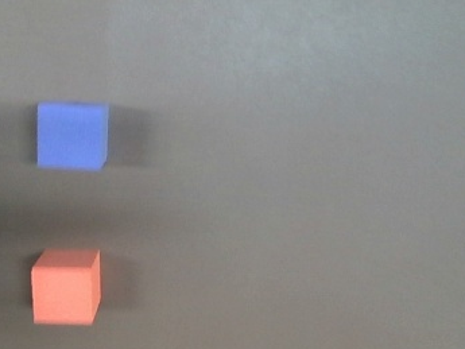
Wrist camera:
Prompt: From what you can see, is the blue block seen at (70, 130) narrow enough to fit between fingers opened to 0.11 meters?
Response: Yes

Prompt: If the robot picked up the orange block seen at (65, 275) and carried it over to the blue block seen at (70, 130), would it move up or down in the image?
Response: Up

